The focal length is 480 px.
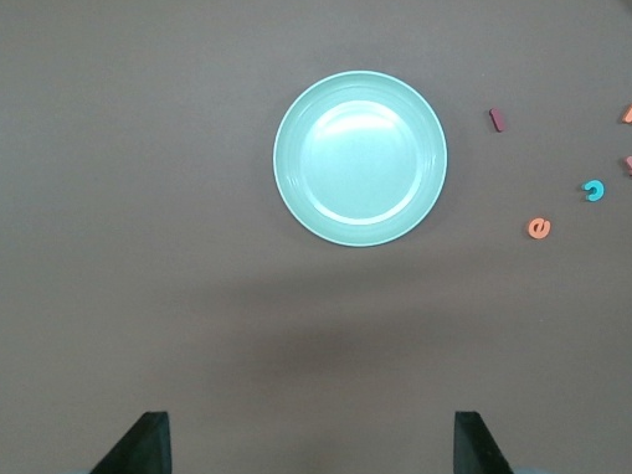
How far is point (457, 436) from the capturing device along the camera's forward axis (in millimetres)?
147

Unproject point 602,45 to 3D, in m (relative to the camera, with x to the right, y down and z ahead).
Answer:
(0.333, -0.223, 0.536)

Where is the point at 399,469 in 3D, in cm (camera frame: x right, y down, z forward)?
(11.0, 30.7, 62.4)

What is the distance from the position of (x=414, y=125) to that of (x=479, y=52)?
0.114m

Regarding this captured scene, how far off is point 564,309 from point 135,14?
24.41 inches

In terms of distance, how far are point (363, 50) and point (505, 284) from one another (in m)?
0.330

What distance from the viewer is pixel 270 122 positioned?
22.31 inches

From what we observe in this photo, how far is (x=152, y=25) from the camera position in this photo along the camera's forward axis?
1.827 ft

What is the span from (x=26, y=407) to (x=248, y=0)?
0.575 metres

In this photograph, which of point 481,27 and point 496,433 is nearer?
point 481,27

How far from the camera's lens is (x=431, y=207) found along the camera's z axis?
1.795ft

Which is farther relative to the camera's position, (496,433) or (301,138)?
(496,433)

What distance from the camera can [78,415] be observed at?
63.1 cm

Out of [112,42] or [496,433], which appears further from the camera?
[496,433]

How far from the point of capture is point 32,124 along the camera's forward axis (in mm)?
579

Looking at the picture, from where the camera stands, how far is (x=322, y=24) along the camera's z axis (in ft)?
1.798

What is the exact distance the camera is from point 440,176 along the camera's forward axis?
54.3cm

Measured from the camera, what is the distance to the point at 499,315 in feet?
1.929

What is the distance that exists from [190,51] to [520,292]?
1.600 ft

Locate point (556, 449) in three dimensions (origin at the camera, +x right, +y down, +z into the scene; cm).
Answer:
(31.7, 28.1, 61.0)

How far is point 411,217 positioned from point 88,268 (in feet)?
1.299
